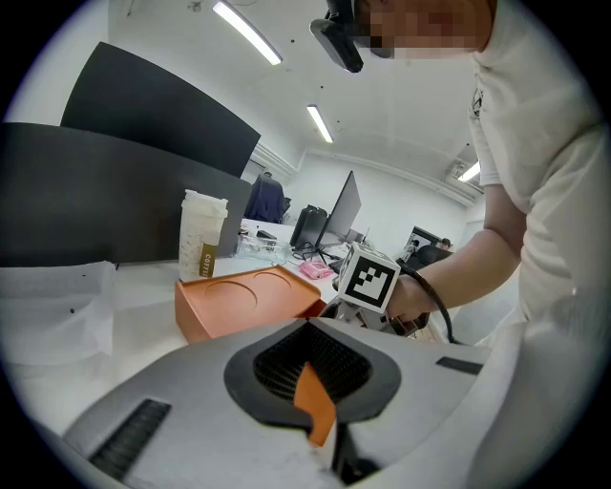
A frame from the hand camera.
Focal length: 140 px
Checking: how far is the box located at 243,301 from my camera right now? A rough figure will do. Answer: 21 cm.
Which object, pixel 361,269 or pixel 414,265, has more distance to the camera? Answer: Pixel 414,265.
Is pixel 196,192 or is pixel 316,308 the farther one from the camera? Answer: Pixel 316,308.
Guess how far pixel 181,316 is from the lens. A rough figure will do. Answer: 16 cm.
